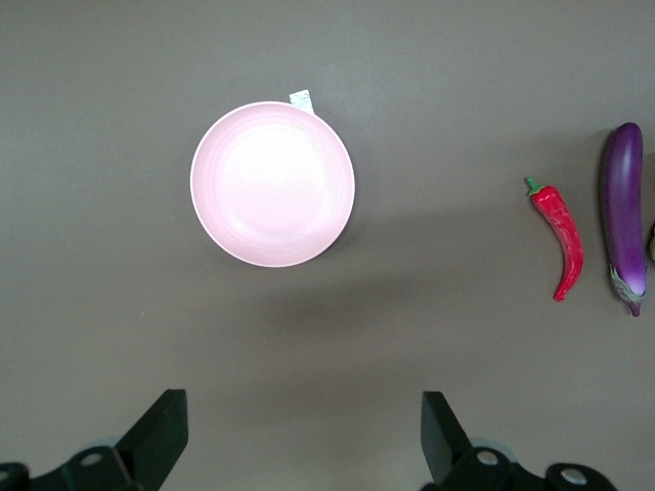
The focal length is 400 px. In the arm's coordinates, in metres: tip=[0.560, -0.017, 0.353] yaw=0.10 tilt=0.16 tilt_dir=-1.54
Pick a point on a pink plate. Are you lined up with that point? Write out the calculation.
Pink plate: at (272, 184)
Going straight down, the gripper lands at: (325, 232)
Error right in the picture ≈ -0.064 m
Error up in the picture ≈ 0.060 m
Picture right, in the arm's axes = (cos(yaw), sin(yaw)) = (cos(0.10), sin(0.10)) = (0.995, 0.100)
Picture up, in the arm's axes = (-sin(yaw), cos(yaw)) = (-0.100, 0.995)
Move = error right · picture right + error up · picture up = -0.064 · (0.995, 0.100) + 0.060 · (-0.100, 0.995) = (-0.070, 0.053) m
Target = tip + move = (0.560, -0.017) + (-0.070, 0.053) = (0.490, 0.036) m
Length of the move = √((-0.070)² + 0.053²) = 0.088 m
Lined up (within 0.02 m)? 0.088 ≥ 0.02, so no
